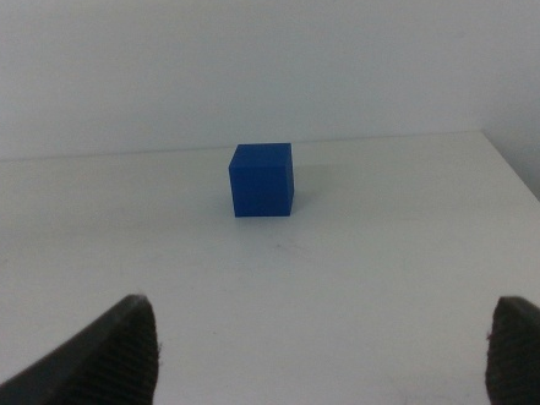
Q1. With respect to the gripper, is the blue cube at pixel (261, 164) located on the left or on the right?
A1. left

